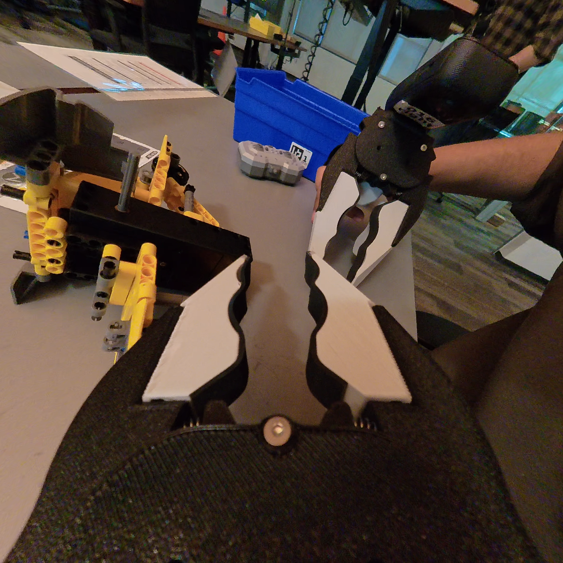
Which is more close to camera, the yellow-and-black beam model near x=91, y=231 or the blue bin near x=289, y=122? Out of the yellow-and-black beam model near x=91, y=231 and the blue bin near x=289, y=122, closest to the camera is the yellow-and-black beam model.
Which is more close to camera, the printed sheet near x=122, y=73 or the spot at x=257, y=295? Out of the printed sheet near x=122, y=73 and the spot at x=257, y=295, closest to the camera is the spot at x=257, y=295.
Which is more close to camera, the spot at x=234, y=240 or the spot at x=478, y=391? Out of the spot at x=234, y=240 and the spot at x=478, y=391, closest to the camera is the spot at x=234, y=240.
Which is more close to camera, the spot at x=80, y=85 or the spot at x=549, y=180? Out of the spot at x=80, y=85 and the spot at x=549, y=180, closest to the camera is the spot at x=549, y=180.
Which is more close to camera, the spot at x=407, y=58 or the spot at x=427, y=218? Out of the spot at x=407, y=58 and the spot at x=427, y=218, closest to the camera is the spot at x=427, y=218.
